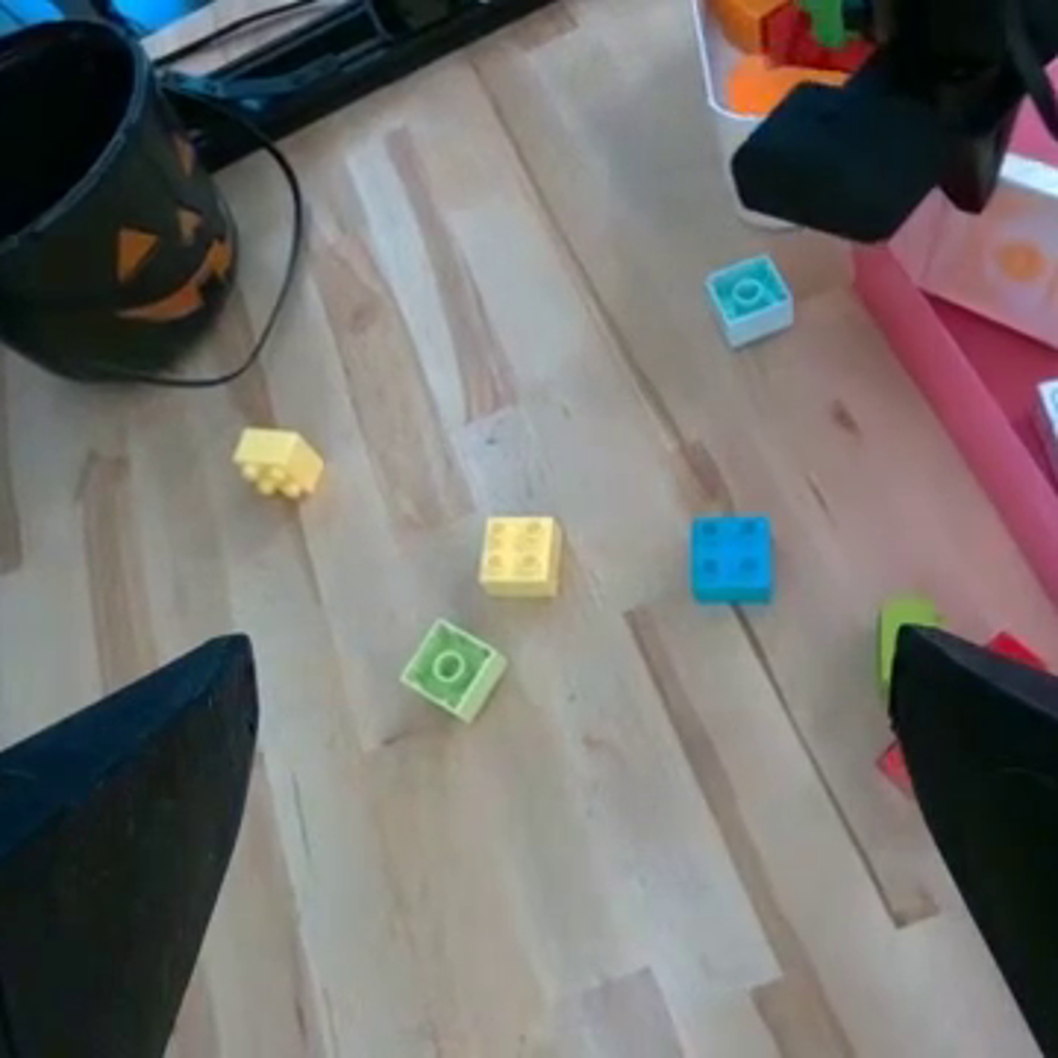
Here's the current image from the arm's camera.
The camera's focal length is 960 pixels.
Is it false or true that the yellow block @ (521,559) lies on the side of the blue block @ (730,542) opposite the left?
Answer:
false
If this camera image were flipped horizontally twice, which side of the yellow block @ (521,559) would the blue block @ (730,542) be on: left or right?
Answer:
right
